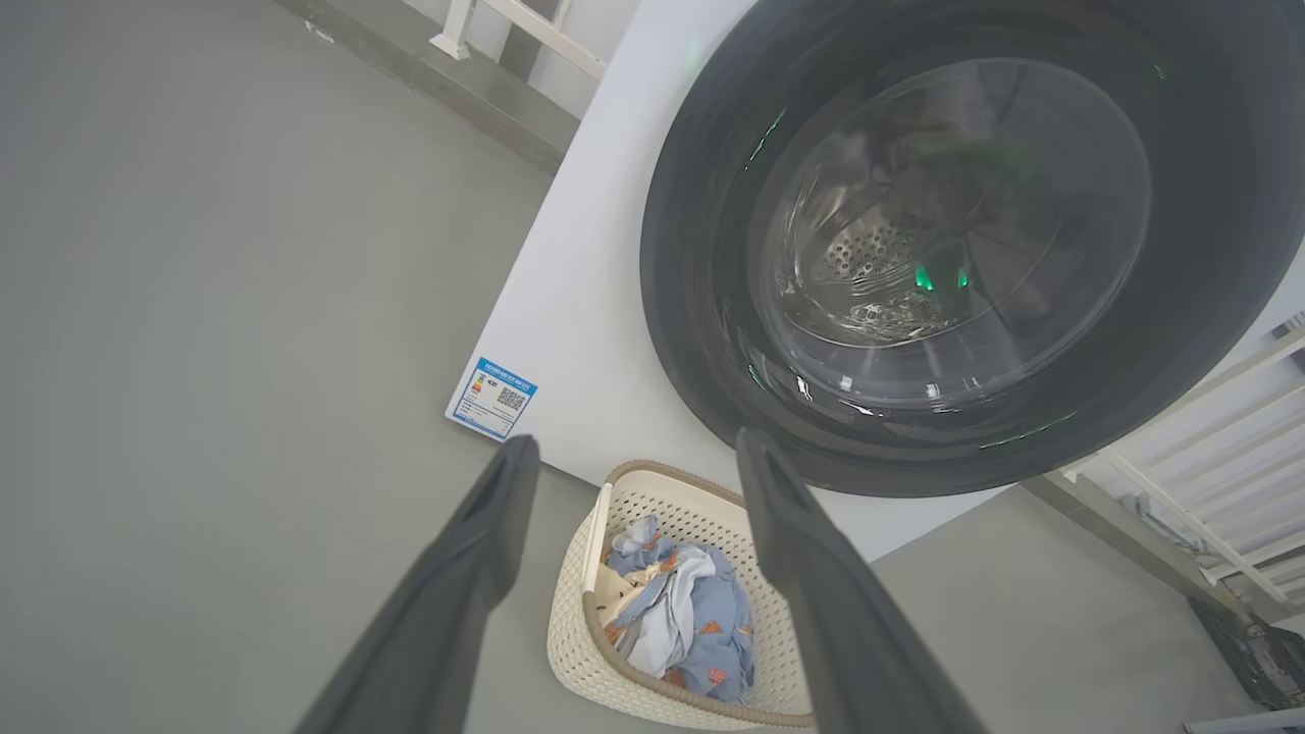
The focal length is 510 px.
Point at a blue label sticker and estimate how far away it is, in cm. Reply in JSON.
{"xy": [496, 394], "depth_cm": 53.5}
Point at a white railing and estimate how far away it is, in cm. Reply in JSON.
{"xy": [545, 29], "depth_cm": 93.7}
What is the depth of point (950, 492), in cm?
50.2
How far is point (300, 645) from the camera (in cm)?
38.2
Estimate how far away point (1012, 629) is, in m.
0.954
